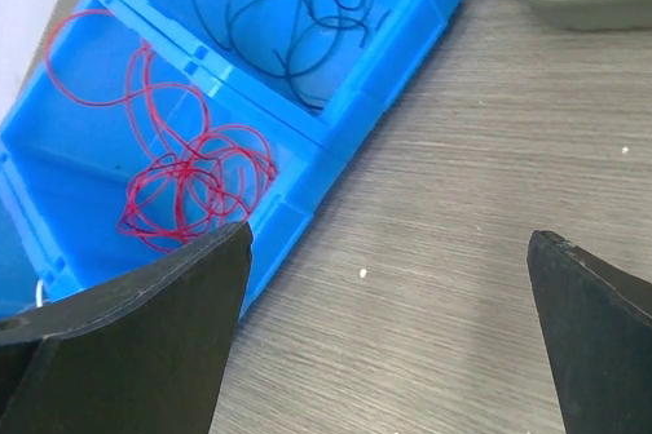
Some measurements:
Checking: how far is the blue plastic bin at x=62, y=159 from my camera right now in centimetres? Answer in a sentence.
Measured from the camera, the blue plastic bin at x=62, y=159 is 41.5cm away.
Quick one: lateral offset from the jaws to the blue plastic bin at x=62, y=159 in centimetres? Answer in a sentence.
Measured left/right from the fingertips, the blue plastic bin at x=62, y=159 sits 27.4cm to the left.
